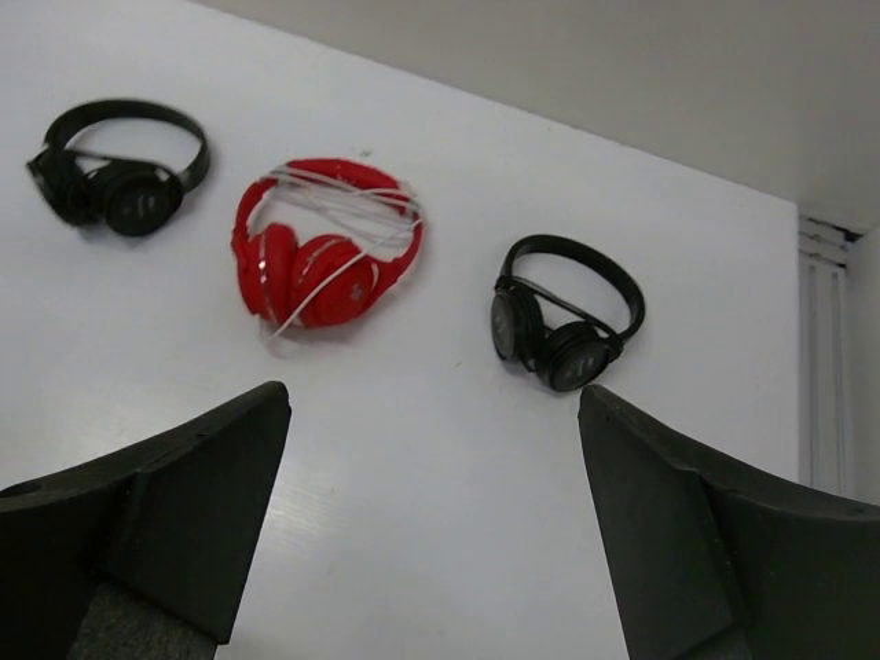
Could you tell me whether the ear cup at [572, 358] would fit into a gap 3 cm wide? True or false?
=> False.
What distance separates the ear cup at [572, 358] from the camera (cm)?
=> 47.8
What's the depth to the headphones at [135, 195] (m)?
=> 0.487
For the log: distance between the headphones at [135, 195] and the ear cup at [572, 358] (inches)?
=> 16.6
